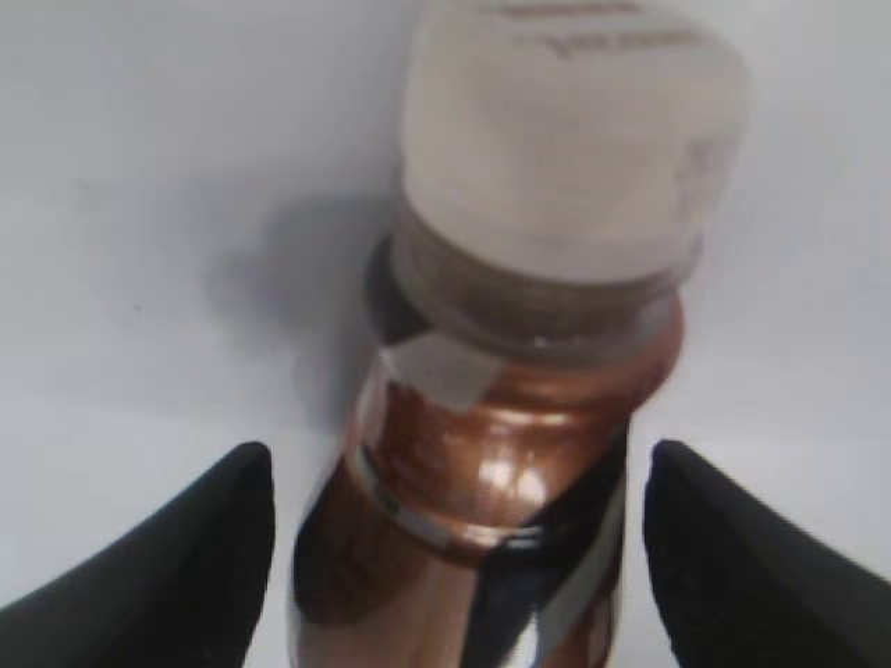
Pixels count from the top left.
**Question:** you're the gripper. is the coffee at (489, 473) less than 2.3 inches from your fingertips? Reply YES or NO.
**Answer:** YES

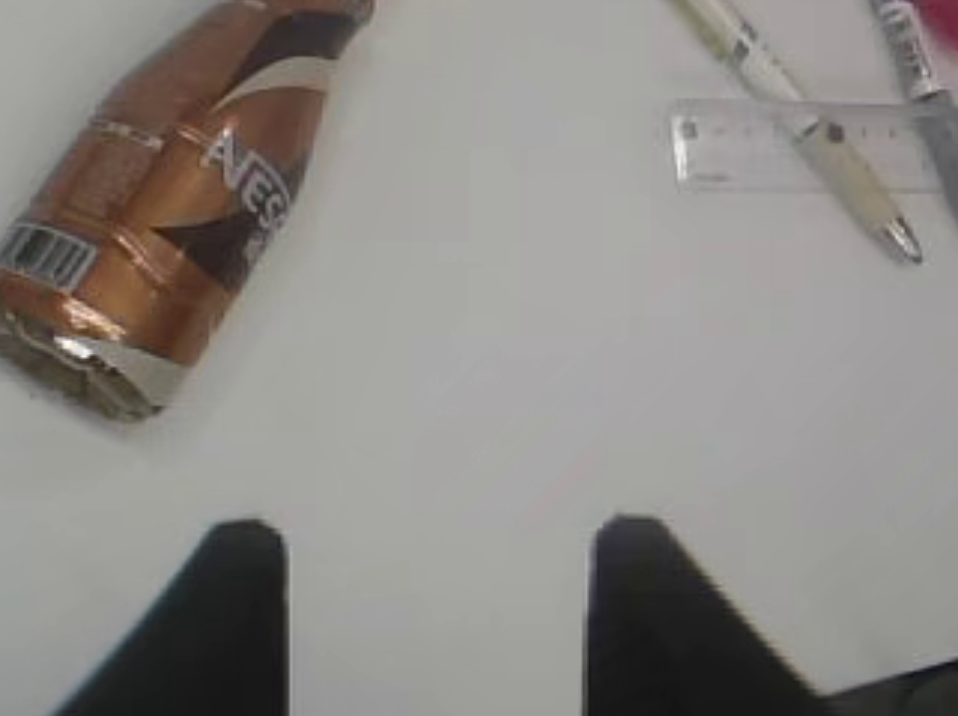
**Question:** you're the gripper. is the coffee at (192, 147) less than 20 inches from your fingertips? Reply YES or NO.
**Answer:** YES

